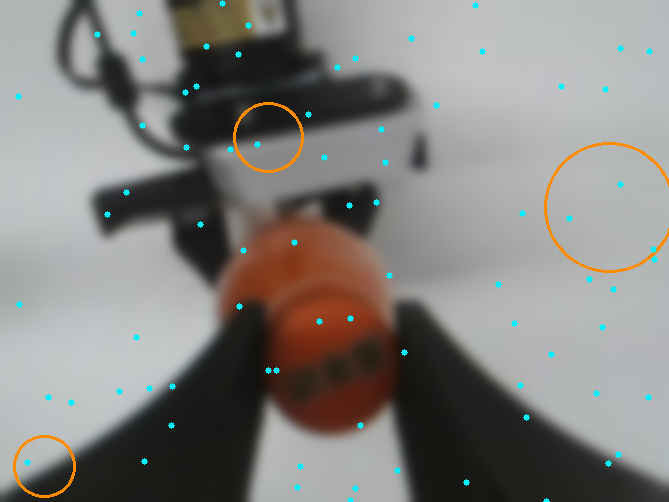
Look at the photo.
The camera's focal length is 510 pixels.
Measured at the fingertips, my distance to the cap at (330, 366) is 0.8 inches.
